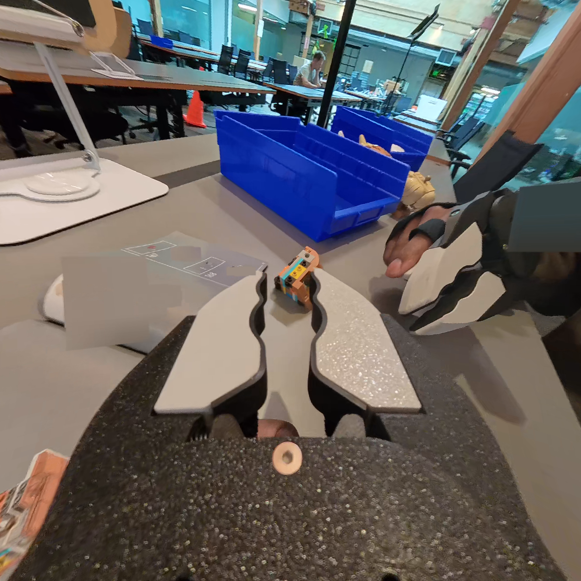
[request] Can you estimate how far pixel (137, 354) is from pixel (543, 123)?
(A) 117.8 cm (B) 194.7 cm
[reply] (B)
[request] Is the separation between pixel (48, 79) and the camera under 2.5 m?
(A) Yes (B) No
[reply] (A)
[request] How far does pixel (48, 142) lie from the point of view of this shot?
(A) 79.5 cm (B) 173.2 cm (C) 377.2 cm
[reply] (B)
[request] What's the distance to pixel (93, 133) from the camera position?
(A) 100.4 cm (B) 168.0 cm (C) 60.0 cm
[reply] (B)
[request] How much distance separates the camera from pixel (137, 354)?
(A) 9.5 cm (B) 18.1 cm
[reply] (B)
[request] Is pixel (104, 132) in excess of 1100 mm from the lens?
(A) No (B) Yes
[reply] (B)
